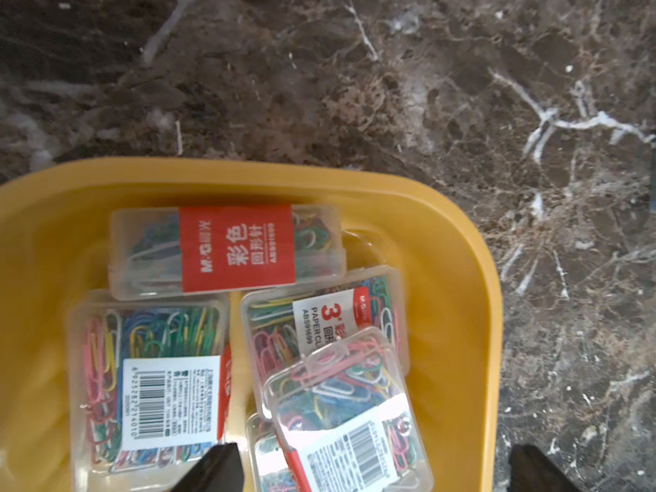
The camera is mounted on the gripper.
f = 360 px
Is the spot at pixel (196, 237) located more distant from the camera compared to the spot at pixel (281, 96)? Write 1 for yes and 0 for no.
Answer:
0
Does the spot at pixel (240, 192) or the spot at pixel (571, 375) sit farther from the camera?
Answer:
spot at pixel (571, 375)
What's the distance to the spot at pixel (174, 194) from the camera position in inches? Round it. Leave out the unit.
Answer:
4
Is the distance from the camera to the spot at pixel (540, 191) greater than the distance to the spot at pixel (210, 188)? Write 1 for yes and 0 for no.
Answer:
1
The spot at pixel (196, 237) to the spot at pixel (571, 375), how far in inches? Round it. Leave out the unit.
Answer:
10
